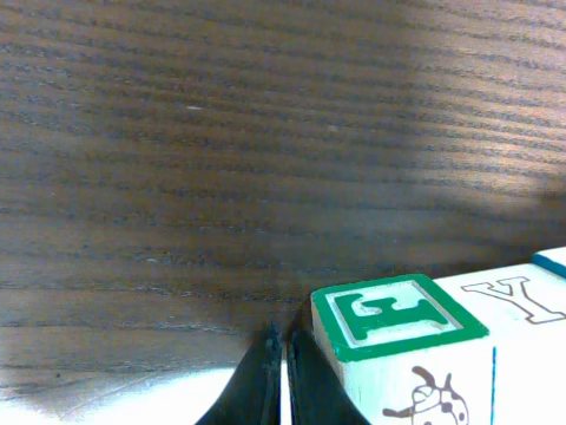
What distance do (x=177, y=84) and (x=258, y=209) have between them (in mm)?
31

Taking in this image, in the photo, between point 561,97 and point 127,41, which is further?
point 561,97

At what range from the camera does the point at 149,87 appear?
7.7 centimetres

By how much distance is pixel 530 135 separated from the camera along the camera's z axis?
9.9 cm

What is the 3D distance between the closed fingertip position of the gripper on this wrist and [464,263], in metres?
0.054

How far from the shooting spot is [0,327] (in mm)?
81

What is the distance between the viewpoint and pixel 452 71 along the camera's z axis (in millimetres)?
90

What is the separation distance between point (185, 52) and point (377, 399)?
3.07 inches

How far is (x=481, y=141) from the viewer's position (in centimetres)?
9.6

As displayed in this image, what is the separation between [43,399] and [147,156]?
0.061 meters

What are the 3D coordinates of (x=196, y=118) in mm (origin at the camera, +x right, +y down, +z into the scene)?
(-18, -20, 80)

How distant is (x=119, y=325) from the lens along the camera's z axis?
3.41 inches

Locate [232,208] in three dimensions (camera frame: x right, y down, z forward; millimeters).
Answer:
(-11, -1, 86)

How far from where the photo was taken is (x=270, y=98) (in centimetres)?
8.2

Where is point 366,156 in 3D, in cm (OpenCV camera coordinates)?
(2.0, -1.3, 9.0)

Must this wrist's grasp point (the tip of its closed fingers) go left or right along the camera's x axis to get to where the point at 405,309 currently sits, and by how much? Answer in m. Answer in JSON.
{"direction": "right", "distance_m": 0.027}

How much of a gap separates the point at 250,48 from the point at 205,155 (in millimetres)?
24

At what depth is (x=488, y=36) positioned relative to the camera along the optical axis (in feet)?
0.295

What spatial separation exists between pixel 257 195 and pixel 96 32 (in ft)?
0.147

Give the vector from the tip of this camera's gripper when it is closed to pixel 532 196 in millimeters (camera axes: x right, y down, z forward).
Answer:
(68, -38, 8)

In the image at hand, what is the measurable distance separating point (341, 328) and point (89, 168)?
6.1 centimetres

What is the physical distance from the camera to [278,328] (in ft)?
0.313

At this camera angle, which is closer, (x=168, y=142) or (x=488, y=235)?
(x=168, y=142)

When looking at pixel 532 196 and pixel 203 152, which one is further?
pixel 532 196
